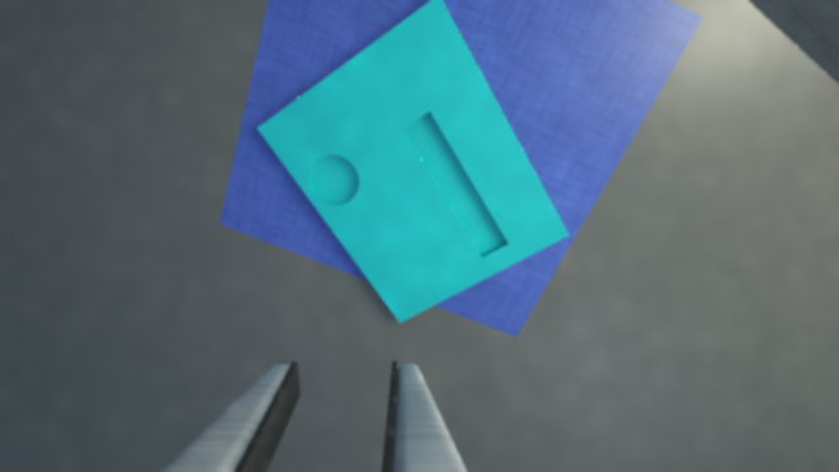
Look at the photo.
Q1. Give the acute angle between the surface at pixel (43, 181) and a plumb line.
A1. 90 degrees

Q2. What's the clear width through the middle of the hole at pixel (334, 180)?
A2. 4.0cm

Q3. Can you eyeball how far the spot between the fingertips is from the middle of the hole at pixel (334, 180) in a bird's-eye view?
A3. 6.1cm

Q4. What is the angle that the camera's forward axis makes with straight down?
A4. 21 degrees

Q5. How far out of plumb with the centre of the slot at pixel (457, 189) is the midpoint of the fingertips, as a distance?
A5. 3.6cm

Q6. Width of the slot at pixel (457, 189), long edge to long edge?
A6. 2.4cm

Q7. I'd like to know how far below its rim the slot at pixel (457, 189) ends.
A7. 0.8cm

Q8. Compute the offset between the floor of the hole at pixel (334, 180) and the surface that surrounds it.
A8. 0.7cm

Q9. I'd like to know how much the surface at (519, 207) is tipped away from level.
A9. 0 degrees

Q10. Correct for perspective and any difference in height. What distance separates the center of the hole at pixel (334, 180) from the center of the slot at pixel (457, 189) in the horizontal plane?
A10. 9.6cm

